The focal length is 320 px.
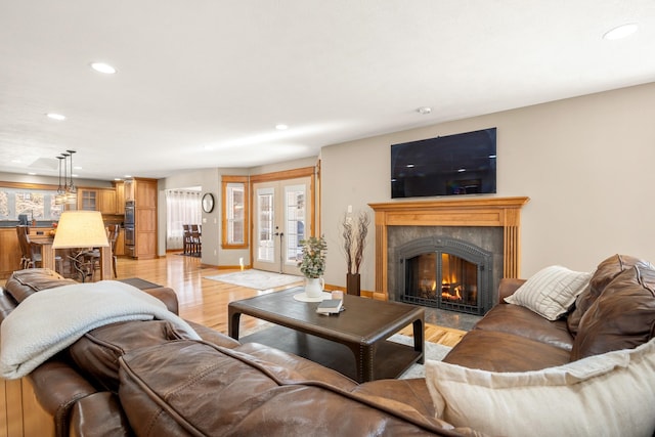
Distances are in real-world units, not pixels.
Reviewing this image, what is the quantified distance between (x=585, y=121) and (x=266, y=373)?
3872 mm

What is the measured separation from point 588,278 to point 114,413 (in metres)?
2.67

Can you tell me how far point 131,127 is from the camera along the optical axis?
407cm

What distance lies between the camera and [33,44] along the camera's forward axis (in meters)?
2.14

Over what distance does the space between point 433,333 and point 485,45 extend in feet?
8.40

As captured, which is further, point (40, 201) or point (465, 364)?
point (40, 201)

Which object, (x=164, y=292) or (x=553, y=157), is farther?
(x=553, y=157)

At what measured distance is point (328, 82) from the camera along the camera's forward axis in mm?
2771

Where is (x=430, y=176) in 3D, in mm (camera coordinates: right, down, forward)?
(1291, -527, 3992)

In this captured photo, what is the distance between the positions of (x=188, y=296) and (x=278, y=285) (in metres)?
1.44

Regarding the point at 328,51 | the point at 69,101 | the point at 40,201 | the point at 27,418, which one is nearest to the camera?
the point at 27,418

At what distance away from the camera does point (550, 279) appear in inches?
90.4

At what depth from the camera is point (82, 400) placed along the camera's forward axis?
0.63m

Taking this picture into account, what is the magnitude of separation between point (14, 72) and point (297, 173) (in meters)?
4.25

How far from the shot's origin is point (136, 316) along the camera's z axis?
91 cm

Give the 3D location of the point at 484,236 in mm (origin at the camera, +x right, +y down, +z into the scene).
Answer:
(1810, 212, 3664)

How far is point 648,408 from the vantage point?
0.61 meters

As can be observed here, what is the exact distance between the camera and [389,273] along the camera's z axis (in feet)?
14.3

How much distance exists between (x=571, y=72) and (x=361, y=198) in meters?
2.73

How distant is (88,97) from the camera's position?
3074mm

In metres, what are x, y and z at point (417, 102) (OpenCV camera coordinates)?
(0.92, -1.19, 3.27)

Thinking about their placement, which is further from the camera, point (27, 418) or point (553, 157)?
point (553, 157)

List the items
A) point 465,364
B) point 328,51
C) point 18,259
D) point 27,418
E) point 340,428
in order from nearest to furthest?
point 340,428
point 27,418
point 465,364
point 328,51
point 18,259
